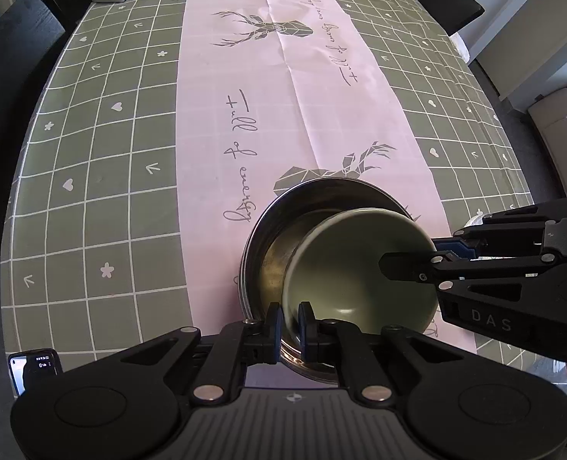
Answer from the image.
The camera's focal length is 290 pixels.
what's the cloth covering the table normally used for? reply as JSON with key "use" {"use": "protecting and decorating a table"}
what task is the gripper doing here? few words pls Nesting or unstacking bowls
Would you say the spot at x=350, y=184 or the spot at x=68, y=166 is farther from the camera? the spot at x=68, y=166
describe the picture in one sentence A black gripper is at a green bowl tilted inside a larger metal bowl, on a table with a green checked cloth and a pink printed strip down the middle.
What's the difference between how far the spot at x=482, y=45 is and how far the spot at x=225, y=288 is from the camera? approximately 32.8 inches
